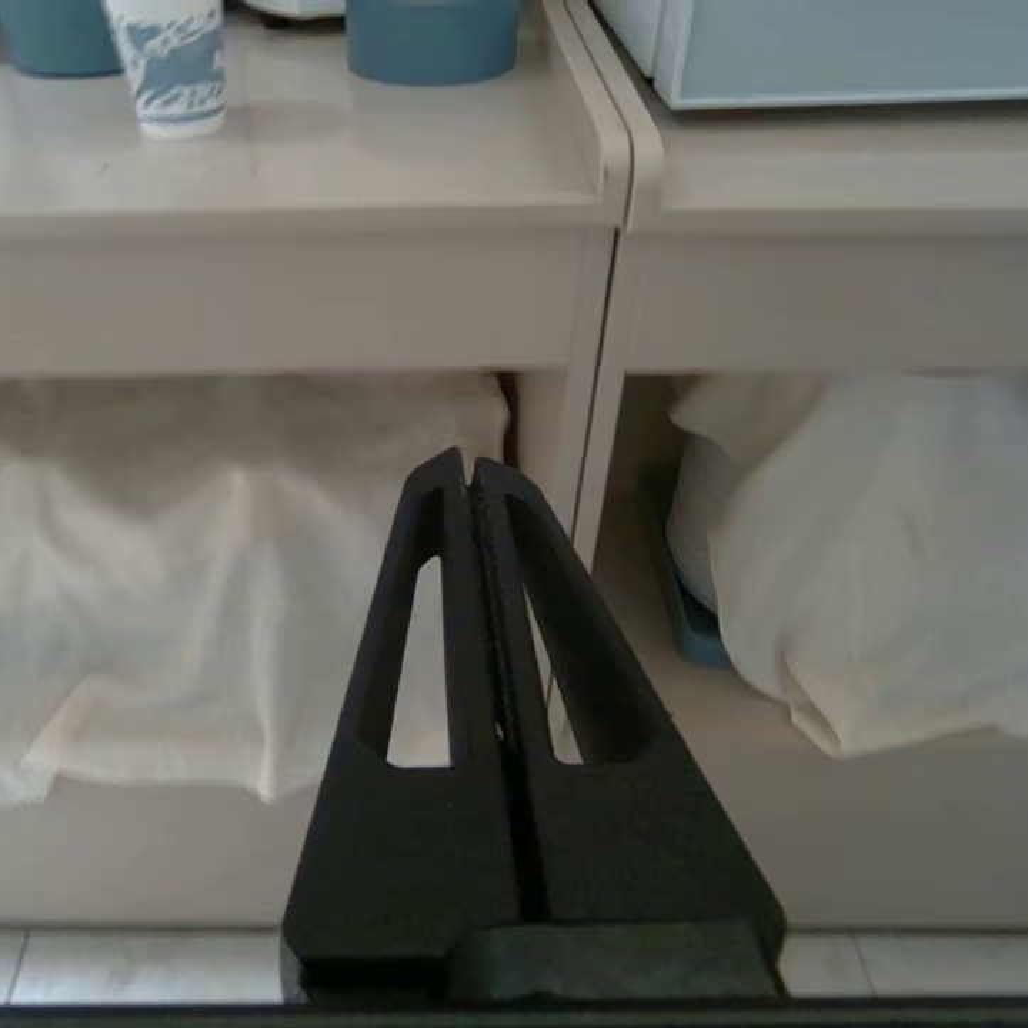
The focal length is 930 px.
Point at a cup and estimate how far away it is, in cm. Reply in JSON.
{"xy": [187, 90], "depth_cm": 53.0}
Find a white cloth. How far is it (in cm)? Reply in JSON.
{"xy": [60, 561], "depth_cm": 77.9}
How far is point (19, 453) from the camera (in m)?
0.771
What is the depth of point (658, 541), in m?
0.961
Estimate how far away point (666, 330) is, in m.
0.525
